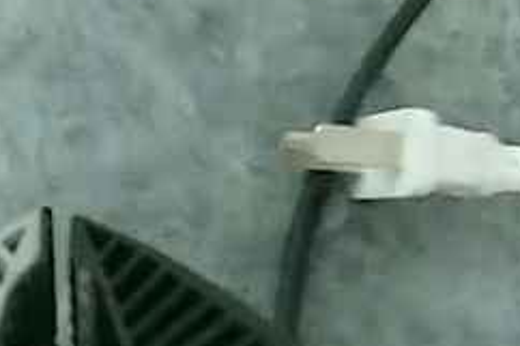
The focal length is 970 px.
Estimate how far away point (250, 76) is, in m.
0.187
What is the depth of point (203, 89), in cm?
18.4
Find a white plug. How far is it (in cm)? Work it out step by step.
Location: (400, 153)
Opposite edges: (432, 112), (435, 191)
Size in the image = √((435 - 432)² + (191 - 112)²) = 79 px
True size ≈ 1.3 cm
Depth = focal length × true size / size in the image = 970 × 1.3 / 79 = 16.0 cm
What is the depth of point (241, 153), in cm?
18.0
